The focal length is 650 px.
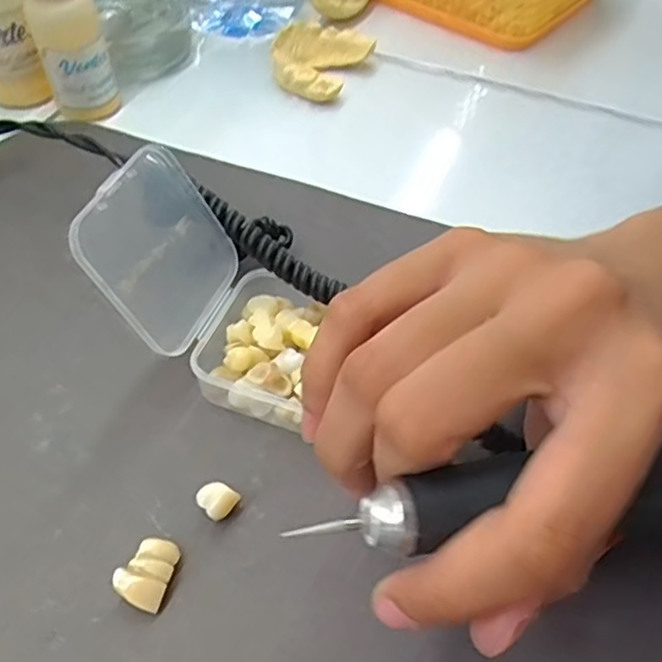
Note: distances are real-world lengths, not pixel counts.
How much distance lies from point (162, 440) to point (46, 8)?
21.8 centimetres

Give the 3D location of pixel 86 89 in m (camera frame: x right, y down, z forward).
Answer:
(-0.122, -0.120, 0.333)

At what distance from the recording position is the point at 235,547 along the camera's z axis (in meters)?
0.20

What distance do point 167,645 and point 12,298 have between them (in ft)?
0.50

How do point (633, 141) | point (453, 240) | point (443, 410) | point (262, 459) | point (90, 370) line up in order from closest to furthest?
point (443, 410), point (453, 240), point (262, 459), point (90, 370), point (633, 141)

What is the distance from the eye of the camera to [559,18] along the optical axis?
17.00 inches

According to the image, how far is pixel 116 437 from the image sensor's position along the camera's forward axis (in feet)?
0.73

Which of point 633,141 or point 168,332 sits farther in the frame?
point 633,141

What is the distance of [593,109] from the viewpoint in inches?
14.57

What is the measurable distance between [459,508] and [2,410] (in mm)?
168

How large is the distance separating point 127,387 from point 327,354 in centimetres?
10.4

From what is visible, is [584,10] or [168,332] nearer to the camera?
[168,332]

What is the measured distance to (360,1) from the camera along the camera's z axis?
0.42m

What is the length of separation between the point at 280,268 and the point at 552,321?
0.406 ft

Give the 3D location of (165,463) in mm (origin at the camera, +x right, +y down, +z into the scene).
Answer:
(-55, 44, 216)

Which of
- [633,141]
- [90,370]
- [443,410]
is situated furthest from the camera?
[633,141]

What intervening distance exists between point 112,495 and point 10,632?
0.154ft

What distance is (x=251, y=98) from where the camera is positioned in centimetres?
41.6

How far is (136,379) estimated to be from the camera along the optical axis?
0.24 m

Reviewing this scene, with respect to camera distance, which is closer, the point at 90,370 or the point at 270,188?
the point at 90,370

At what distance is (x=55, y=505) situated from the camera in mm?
202

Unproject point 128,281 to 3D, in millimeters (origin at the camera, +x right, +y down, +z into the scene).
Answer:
(-64, -15, 210)

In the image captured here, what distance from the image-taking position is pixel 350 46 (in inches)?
15.08
